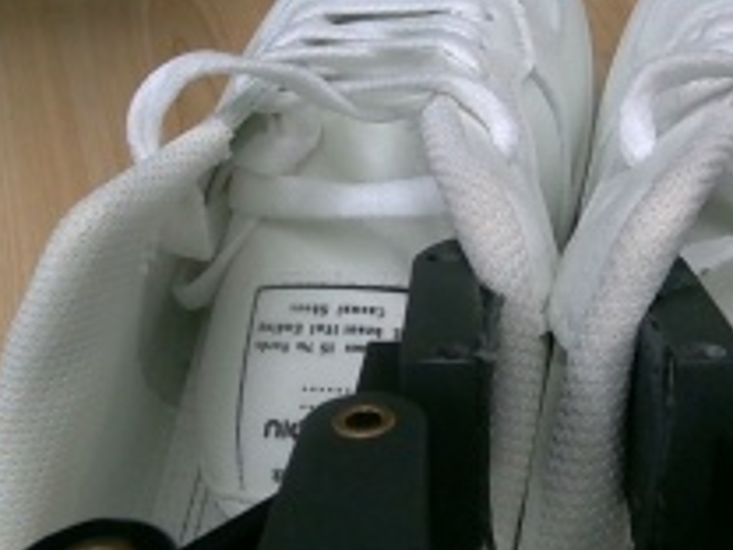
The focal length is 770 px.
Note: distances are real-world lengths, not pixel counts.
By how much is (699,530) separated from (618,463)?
1.3 cm

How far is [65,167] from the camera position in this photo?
11.69 inches

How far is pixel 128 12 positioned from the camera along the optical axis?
33.1 cm

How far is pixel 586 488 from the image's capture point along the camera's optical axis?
0.285 ft

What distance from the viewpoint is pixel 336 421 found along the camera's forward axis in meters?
0.074

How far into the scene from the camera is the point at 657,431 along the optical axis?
76mm

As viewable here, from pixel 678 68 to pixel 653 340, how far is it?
0.252 feet

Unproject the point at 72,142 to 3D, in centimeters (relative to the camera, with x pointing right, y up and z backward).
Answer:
(-10.8, 4.9, -30.2)

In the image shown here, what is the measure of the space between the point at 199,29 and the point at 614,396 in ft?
0.885

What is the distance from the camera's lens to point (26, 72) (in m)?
0.331

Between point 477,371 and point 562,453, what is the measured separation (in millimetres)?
19

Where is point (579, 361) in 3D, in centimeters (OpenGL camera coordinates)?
(2.5, -1.0, -8.7)

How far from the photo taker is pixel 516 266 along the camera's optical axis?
3.88 inches

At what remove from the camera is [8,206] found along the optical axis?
0.297 m

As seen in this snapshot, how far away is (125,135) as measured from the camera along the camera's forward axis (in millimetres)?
299

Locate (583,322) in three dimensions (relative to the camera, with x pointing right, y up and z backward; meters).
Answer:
(0.026, -0.006, -0.089)

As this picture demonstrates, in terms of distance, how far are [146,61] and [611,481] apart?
27.5cm
